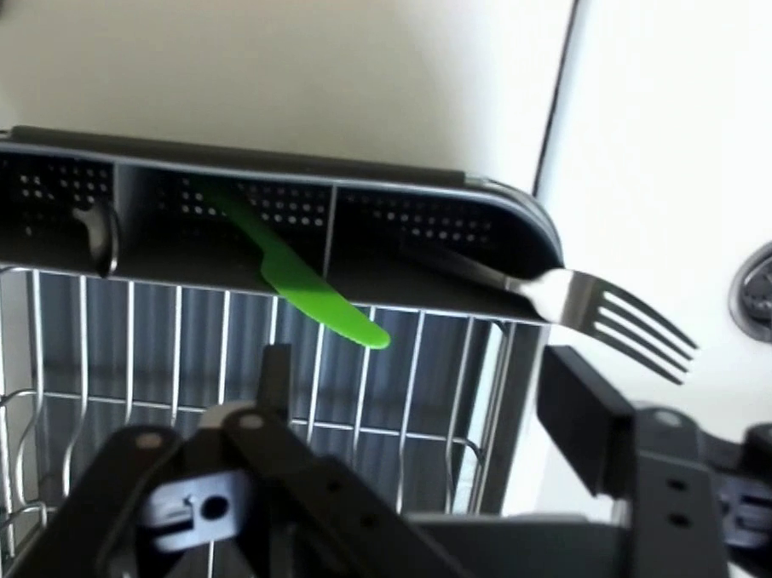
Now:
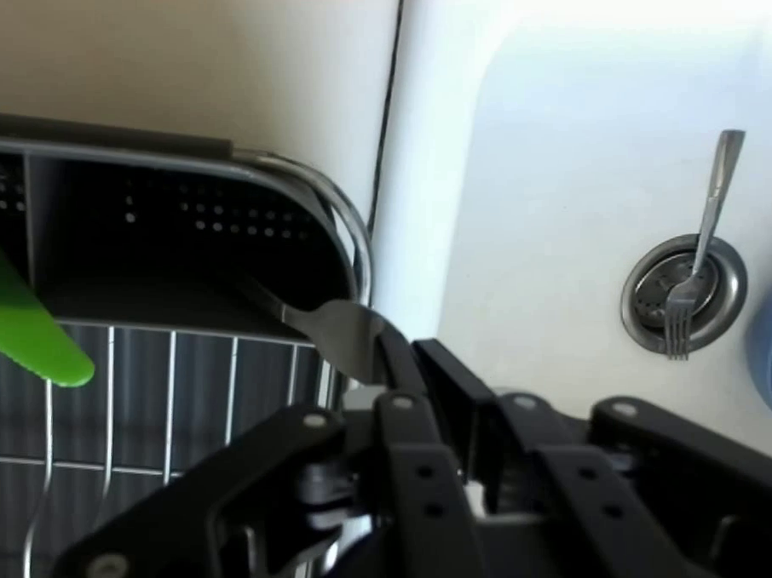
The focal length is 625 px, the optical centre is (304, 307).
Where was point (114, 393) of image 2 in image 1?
[319, 366]
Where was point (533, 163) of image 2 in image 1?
[651, 169]
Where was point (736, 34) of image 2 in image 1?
out of view
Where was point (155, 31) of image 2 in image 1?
[358, 75]
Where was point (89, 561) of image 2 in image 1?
on the gripper
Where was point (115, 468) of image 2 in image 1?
[315, 423]
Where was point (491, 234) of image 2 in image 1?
[609, 233]
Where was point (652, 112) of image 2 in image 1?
[766, 122]
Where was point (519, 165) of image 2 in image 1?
[637, 171]
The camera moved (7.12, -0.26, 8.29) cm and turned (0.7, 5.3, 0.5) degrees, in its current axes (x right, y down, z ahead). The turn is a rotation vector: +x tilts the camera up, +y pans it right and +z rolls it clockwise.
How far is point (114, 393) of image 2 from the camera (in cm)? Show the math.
Same point in image 1: (319, 366)
Lens distortion: small
Without the rotation = (319, 366) rotated by (-0.7, -5.3, -0.5) degrees = (262, 374)
Parallax in x = 262 - 114 = 148 px
Pixels from centre = 262 - 304 = -42 px
Depth = (focal length * move right - pixels from centre * move ahead) / parallax = (625 * 7.12 - (-42) * 8.29) / 148 = (4450 - (-348.18)) / 148 = 4798.18 / 148 = 32.4 cm
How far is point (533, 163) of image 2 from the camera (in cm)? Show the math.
Same point in image 1: (651, 169)
Lens distortion: small
Without the rotation = (651, 169) rotated by (-0.7, -5.3, -0.5) degrees = (577, 180)
Parallax in x = 577 - 533 = 44 px
Pixels from centre = 577 - 304 = 273 px
Depth = (focal length * move right - pixels from centre * move ahead) / parallax = (625 * 7.12 - 273 * 8.29) / 44 = (4450 - 2263.17) / 44 = 2186.83 / 44 = 49.7 cm
